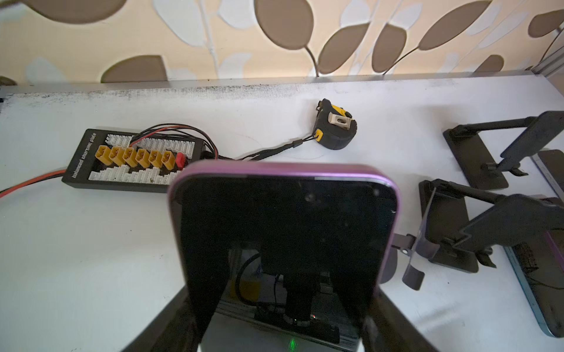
**Determine the physical width of the tape measure. A rough figure will do.**
60 millimeters

**In the actual world, the phone at x=316, y=213 is how far from the tape measure at x=335, y=125? A rough figure will do.**
251 millimeters

**please estimate depth for the connector board
A rough figure will do.**
232 millimeters

